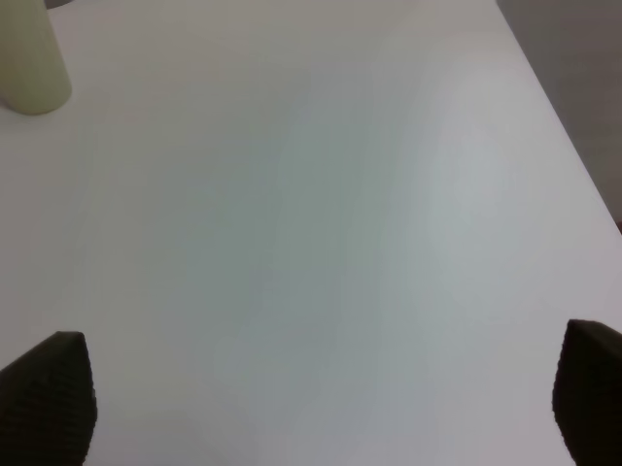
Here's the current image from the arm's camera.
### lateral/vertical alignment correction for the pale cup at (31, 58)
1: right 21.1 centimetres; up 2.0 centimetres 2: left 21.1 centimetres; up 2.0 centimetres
2

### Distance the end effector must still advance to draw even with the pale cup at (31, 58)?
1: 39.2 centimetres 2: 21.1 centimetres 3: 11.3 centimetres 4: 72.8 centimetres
1

